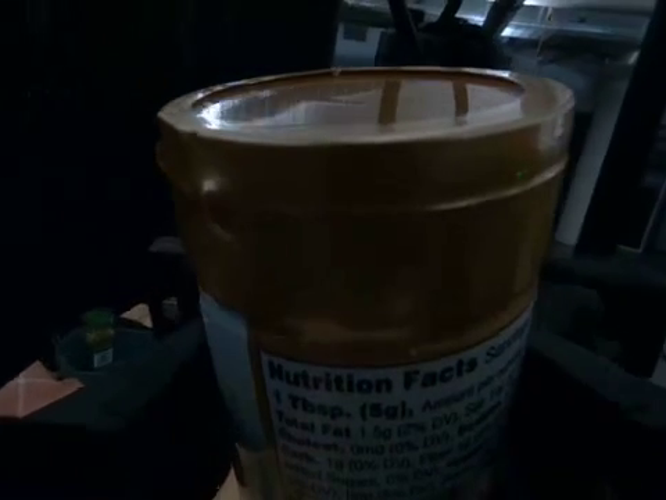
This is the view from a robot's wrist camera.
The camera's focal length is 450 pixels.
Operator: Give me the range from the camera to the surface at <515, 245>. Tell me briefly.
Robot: Around 62 millimeters.
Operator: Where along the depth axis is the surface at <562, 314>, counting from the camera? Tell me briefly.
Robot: The surface at <562, 314> sits about 146 millimeters away.
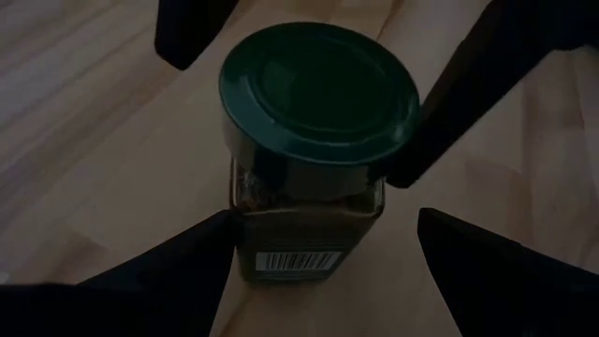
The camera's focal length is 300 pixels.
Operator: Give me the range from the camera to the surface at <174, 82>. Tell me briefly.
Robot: Around 208 millimeters.
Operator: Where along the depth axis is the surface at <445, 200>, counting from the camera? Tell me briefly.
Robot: The surface at <445, 200> sits about 186 millimeters away.
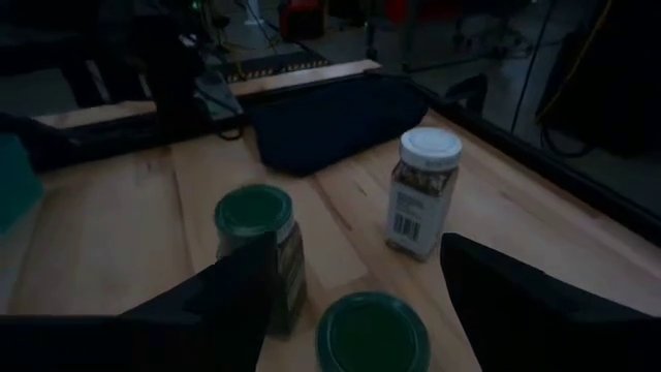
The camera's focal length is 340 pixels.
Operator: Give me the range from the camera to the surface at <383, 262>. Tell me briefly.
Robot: Around 297 millimeters.
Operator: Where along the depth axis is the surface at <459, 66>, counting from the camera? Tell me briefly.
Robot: The surface at <459, 66> sits about 3201 millimeters away.
